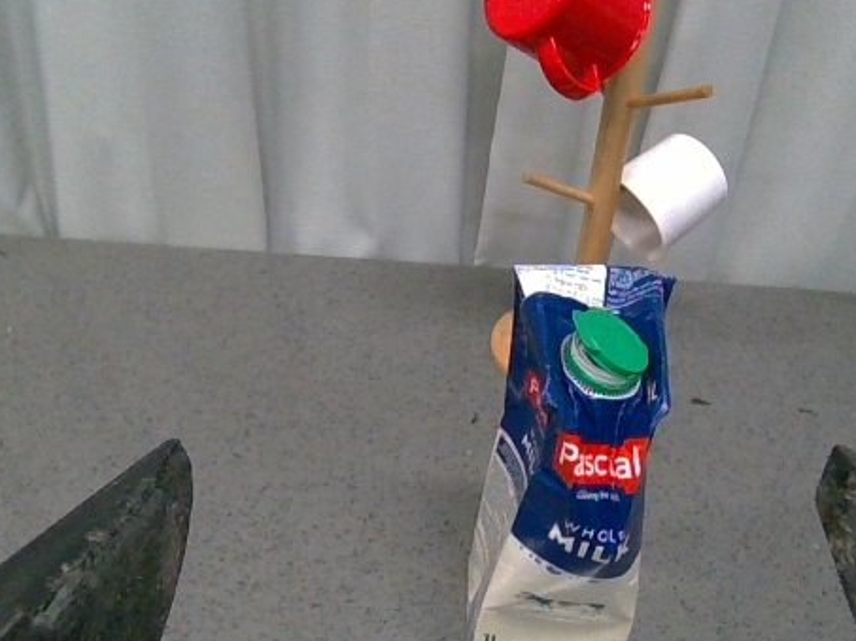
Where's the red mug relative to you, gripper frame, all three ways?
A. 3 inches to the left, then 1 inch up, then 14 inches forward
B. 3 inches to the right, then 1 inch up, then 14 inches forward
=> B
